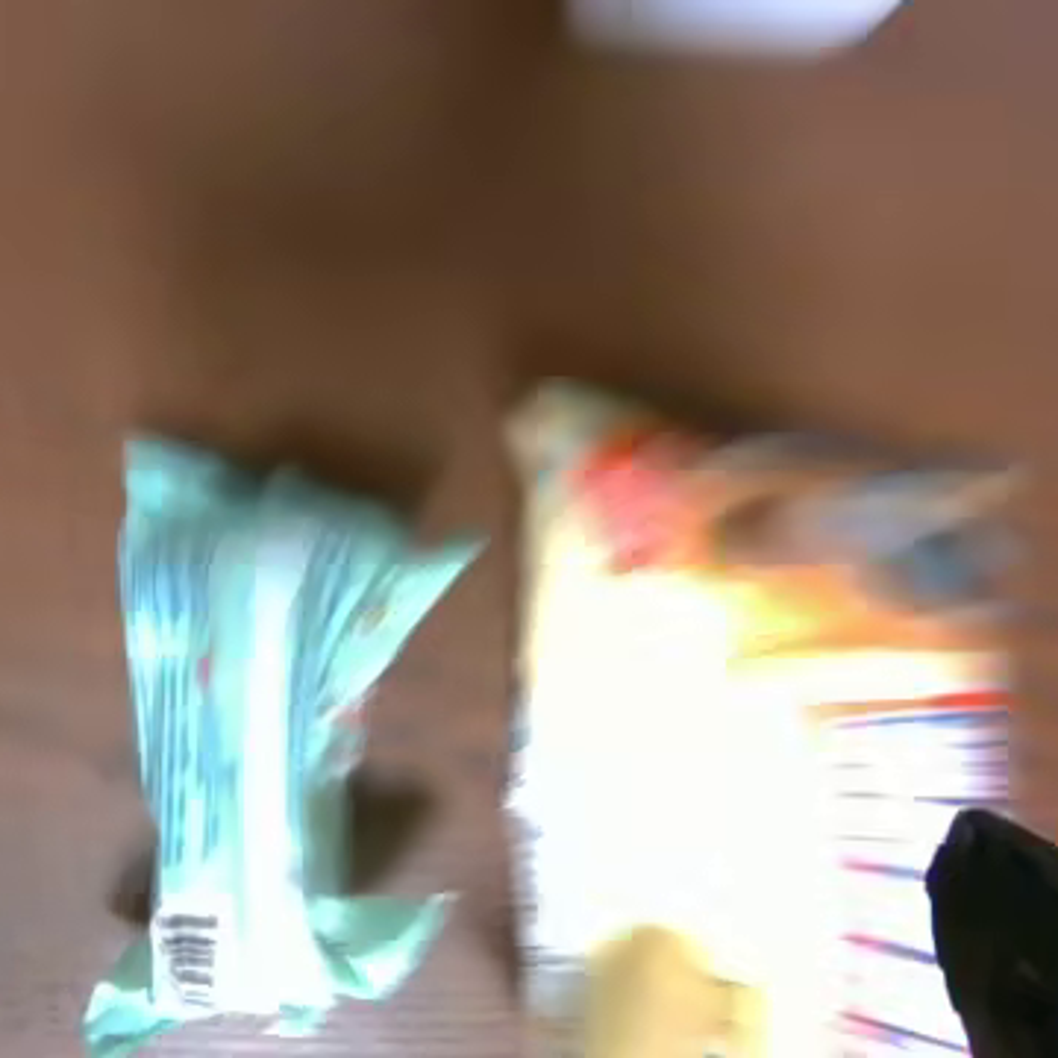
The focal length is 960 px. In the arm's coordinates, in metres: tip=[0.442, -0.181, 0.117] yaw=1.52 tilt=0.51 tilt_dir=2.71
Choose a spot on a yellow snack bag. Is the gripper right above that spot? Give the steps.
Yellow snack bag: at (768, 733)
Going straight down, the gripper lands at: (346, 708)
Offset right in the picture: about 0.081 m
Offset up in the picture: about -0.004 m
Picture right, in the arm's axes = (cos(yaw), sin(yaw)) = (cos(1.52), sin(1.52)) = (0.051, 0.999)
Picture up, in the arm's axes = (-sin(yaw), cos(yaw)) = (-0.999, 0.051)
Move = offset right * picture right + offset up * picture up = 0.081 * (0.051, 0.999) + (-0.004) * (-0.999, 0.051) = (0.008, 0.081) m
Goal = tip + move = (0.442, -0.181) + (0.008, 0.081) = (0.450, -0.100) m
Length of the move = sqrt(0.008^2 + 0.081^2) = 0.081 m
Lined up (within 0.02 m)? 0.081 >= 0.02, so no
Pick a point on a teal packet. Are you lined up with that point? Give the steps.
Teal packet: at (251, 747)
Going straight down, the gripper lands at: (346, 708)
Offset right in the picture: about -0.019 m
Offset up in the picture: about -0.006 m
Picture right, in the arm's axes = (cos(yaw), sin(yaw)) = (cos(1.52), sin(1.52)) = (0.051, 0.999)
Picture up, in the arm's axes = (-sin(yaw), cos(yaw)) = (-0.999, 0.051)
Move = offset right * picture right + offset up * picture up = -0.019 * (0.051, 0.999) + (-0.006) * (-0.999, 0.051) = (0.005, -0.019) m
Goal = tip + move = (0.442, -0.181) + (0.005, -0.019) = (0.447, -0.200) m
Length of the move = sqrt(0.005^2 + (-0.019)^2) = 0.01965 m
Lined up (within 0.02 m)? 0.01965 < 0.02, so yes
